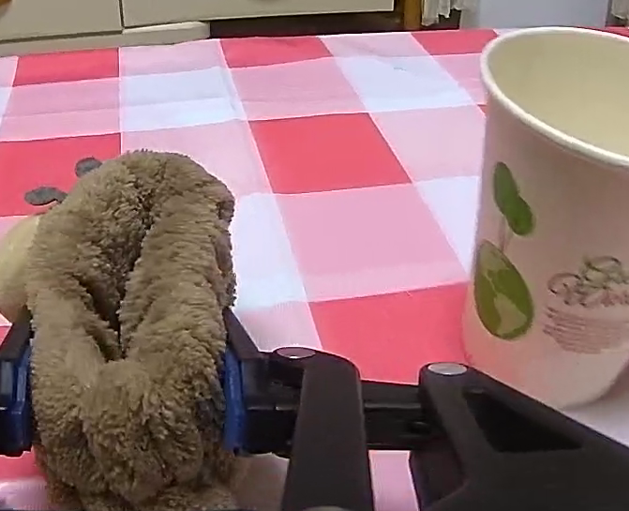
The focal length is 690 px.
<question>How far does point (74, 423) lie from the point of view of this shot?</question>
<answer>about 9.8 cm</answer>
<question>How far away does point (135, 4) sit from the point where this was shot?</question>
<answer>about 112.0 cm</answer>
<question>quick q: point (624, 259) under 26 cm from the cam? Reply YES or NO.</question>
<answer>YES</answer>
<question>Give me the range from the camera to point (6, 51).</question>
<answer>about 110.4 cm</answer>
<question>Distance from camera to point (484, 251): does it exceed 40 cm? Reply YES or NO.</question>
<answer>NO</answer>
